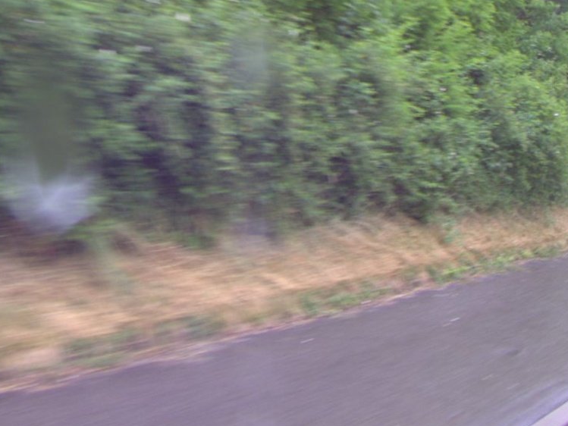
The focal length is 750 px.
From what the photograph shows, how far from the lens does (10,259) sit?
5.38 m

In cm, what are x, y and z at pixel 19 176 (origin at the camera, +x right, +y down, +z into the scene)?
(-191, -24, 522)

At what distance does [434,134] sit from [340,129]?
125 inches

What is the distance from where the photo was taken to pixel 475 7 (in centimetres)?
1406

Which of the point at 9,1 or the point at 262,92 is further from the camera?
the point at 262,92

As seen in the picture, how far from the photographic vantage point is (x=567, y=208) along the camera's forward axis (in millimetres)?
17120

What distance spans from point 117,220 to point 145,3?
2123 mm

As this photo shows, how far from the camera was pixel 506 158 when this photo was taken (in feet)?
44.4

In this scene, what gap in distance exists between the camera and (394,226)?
10069 millimetres

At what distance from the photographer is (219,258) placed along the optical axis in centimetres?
692

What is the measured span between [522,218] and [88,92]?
9.67 metres

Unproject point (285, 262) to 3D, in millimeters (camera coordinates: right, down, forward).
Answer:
(-10, 461, 7490)

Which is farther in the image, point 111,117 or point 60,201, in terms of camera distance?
point 111,117

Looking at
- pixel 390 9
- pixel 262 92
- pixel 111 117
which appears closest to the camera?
pixel 111 117

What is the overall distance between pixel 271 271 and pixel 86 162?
7.20 ft

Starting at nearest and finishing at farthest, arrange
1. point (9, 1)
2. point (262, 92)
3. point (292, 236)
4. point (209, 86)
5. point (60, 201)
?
point (9, 1), point (60, 201), point (209, 86), point (262, 92), point (292, 236)

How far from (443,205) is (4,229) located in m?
7.17

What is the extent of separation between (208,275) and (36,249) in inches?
62.3

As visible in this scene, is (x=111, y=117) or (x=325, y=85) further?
(x=325, y=85)

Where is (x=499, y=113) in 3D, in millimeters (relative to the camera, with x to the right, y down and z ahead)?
(3690, -1710, 14230)

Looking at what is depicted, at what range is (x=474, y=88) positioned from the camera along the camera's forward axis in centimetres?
1117

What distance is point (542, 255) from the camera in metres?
12.5

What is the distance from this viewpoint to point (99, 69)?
18.9ft
